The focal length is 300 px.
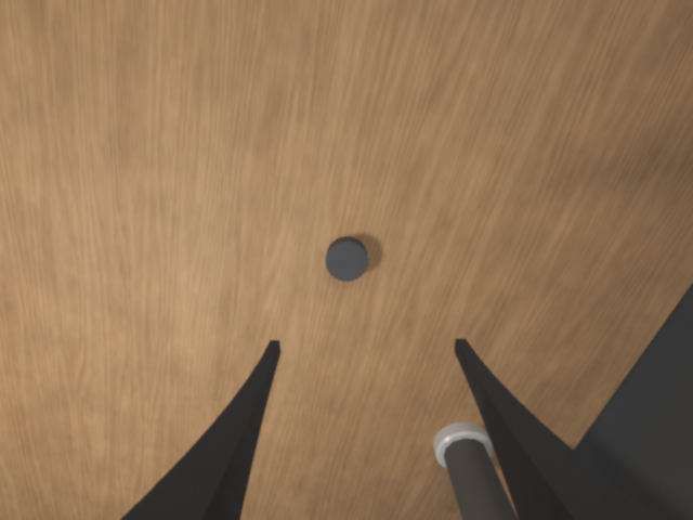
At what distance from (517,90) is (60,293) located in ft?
2.012

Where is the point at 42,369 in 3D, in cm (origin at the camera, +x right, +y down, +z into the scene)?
(-45.2, 16.4, 44.8)

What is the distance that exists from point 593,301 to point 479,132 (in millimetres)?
281

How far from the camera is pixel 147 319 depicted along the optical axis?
1.367ft

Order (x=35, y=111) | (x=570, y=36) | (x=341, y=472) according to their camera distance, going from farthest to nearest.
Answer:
(x=341, y=472) → (x=35, y=111) → (x=570, y=36)

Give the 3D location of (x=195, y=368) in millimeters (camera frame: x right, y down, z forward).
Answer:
(-224, 161, 446)

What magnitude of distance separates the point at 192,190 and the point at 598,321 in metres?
0.559

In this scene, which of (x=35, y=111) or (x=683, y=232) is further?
(x=683, y=232)

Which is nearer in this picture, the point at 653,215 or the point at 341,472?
the point at 653,215

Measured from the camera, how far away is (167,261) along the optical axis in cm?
38.7

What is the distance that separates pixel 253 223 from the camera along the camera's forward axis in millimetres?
369

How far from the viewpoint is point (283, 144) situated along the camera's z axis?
0.338m

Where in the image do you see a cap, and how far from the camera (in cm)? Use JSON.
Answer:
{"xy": [347, 259], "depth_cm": 36.0}

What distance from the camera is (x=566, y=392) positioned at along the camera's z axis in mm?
459

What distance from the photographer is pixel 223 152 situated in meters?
0.341

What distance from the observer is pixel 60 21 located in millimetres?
299

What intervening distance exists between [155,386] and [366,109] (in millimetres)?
491

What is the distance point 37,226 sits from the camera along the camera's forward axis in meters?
0.372
